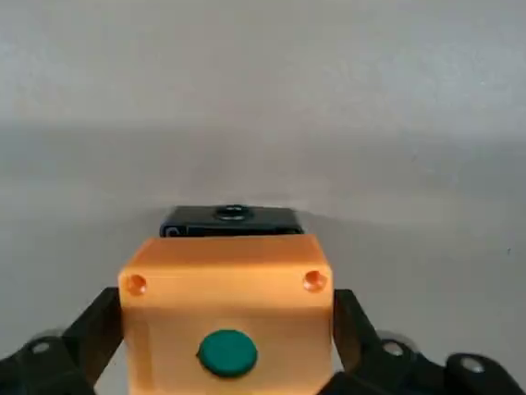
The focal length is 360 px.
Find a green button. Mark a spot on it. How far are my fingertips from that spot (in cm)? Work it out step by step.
Where the fingertips would meet: pixel (231, 294), depth ≈ 15.6 cm
Green button: pixel (226, 352), depth ≈ 12.8 cm
Forward = object depth − fingertip depth = 12.8 − 15.6 = -2.8 cm
Right of the fingertips ≈ 0.0 cm
Down from the fingertips ≈ 1.2 cm
Straight-line distance = √(forward² + right² + down²) = √((-2.8)² + 0.0² + 1.2²) = 3.0 cm
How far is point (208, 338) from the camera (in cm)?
12.8
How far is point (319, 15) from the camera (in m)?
0.186
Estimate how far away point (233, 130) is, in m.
0.196
